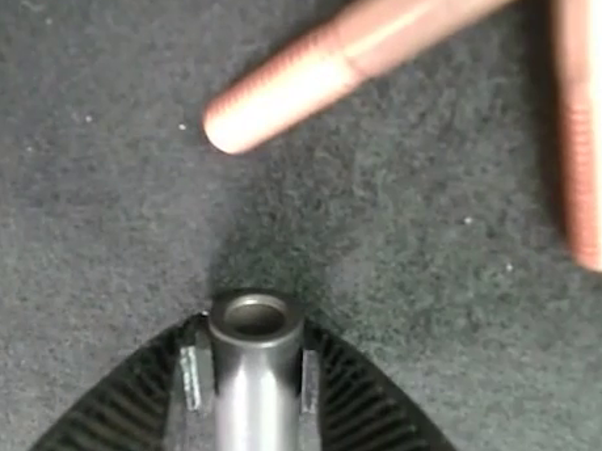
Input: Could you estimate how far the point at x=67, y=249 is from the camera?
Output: 0.124m.
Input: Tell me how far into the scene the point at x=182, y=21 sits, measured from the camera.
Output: 0.090m.
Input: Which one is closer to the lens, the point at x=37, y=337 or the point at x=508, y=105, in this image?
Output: The point at x=508, y=105.
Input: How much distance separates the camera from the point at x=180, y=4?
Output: 0.088m.
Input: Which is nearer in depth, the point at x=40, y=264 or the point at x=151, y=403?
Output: The point at x=151, y=403.
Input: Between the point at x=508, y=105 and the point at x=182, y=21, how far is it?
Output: 0.050m.
